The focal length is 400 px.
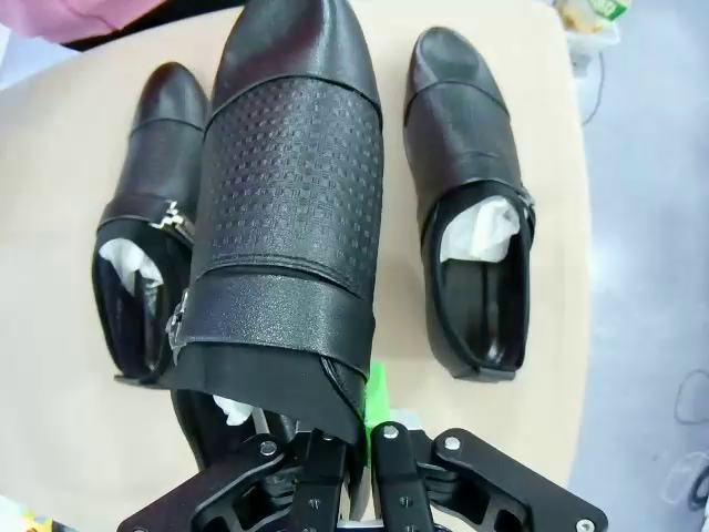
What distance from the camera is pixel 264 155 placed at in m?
0.121

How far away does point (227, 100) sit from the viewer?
135 mm

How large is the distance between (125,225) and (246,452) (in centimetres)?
20.8

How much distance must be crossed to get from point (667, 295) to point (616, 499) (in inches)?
32.69

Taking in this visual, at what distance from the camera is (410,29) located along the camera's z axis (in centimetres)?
30.8

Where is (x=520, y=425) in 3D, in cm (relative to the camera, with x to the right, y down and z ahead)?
(14.7, 13.4, 32.2)

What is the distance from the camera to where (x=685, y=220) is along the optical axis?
1111 millimetres

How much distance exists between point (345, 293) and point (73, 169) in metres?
0.381

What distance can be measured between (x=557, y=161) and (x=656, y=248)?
3.938 feet

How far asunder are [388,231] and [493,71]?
0.170 m

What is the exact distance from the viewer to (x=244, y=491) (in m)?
0.085

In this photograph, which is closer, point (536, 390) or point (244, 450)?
point (244, 450)

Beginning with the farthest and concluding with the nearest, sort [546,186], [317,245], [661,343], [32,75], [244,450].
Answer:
[661,343], [32,75], [546,186], [317,245], [244,450]

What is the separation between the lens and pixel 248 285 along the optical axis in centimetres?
10.9

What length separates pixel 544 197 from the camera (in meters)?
0.309

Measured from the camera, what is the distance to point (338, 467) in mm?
91

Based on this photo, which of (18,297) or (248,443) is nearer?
(248,443)

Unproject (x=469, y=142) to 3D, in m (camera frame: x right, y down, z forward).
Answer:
(0.072, -0.084, 0.239)

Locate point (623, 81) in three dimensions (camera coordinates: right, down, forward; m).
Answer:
(0.964, -0.694, 1.101)

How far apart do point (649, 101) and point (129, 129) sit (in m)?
1.588

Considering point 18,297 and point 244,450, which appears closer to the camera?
point 244,450

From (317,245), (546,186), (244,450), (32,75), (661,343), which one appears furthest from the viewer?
(661,343)

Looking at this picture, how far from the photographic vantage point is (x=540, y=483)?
7.9 centimetres
